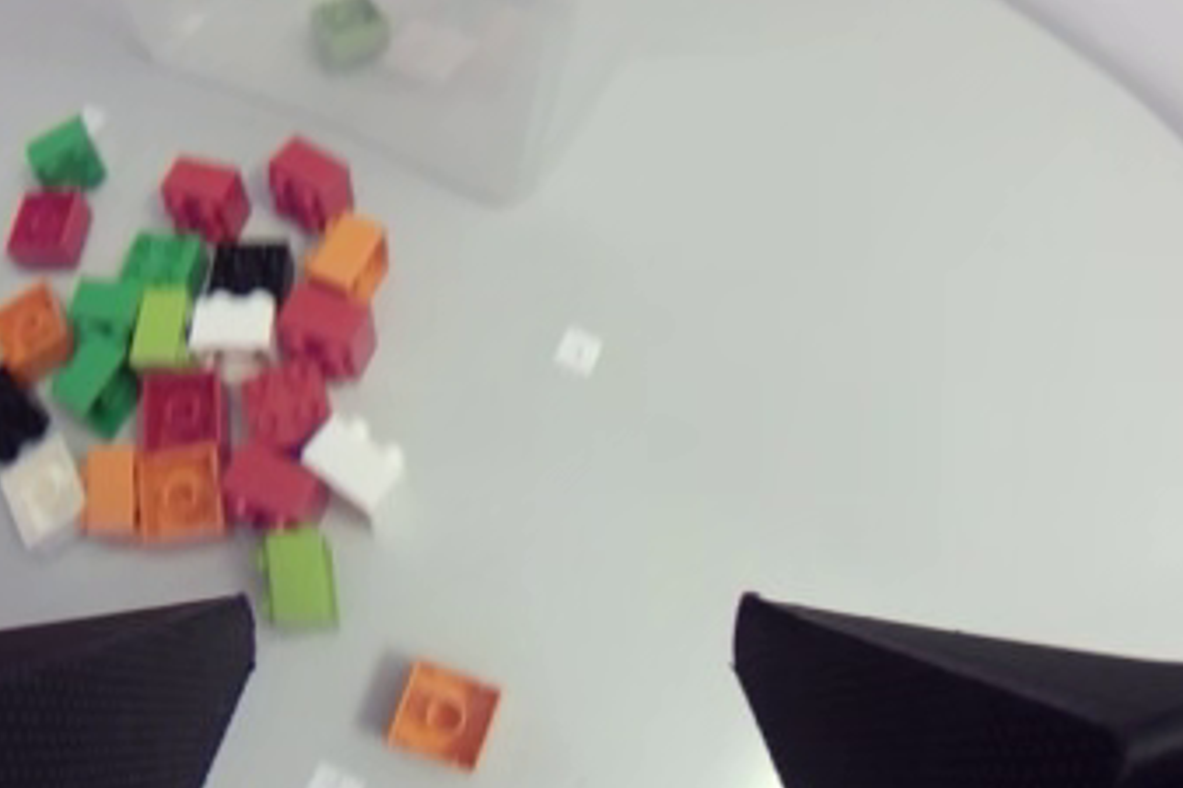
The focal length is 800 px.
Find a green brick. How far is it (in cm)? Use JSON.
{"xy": [292, 558], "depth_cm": 25.8}
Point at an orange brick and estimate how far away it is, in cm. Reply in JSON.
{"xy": [180, 502], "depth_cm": 27.6}
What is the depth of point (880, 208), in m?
0.373
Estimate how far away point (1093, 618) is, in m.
0.299
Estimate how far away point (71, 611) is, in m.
0.273
